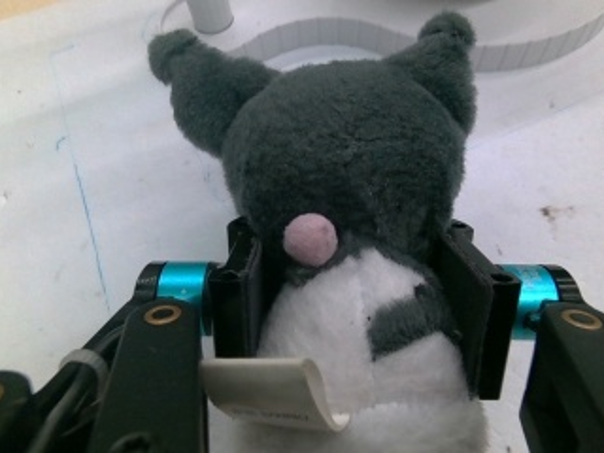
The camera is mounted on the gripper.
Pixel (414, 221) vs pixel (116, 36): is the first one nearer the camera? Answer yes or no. Yes.
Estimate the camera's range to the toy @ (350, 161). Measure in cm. About 7.4 cm.
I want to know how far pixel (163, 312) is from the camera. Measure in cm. About 6.9 cm.
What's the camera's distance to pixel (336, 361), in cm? About 7.0 cm.
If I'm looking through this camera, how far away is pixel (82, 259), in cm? About 16.5 cm.
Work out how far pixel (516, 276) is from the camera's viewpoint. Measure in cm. About 7.9 cm.
